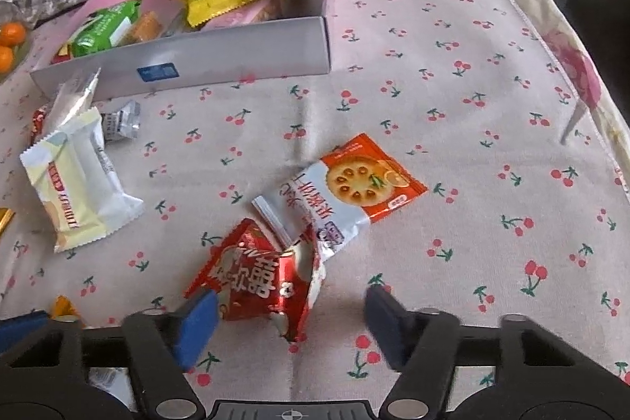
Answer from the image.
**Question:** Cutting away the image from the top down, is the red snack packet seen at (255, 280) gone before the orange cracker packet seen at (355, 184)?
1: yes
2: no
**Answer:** 2

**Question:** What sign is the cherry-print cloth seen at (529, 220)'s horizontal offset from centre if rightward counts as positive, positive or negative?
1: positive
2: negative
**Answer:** 1

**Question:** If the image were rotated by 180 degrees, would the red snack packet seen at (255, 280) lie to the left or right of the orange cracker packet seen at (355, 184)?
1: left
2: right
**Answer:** 2

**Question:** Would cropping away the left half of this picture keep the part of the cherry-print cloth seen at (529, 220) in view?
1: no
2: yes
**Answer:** 2

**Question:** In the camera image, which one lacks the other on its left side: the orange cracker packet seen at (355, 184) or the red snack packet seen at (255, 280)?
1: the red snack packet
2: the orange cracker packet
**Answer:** 1

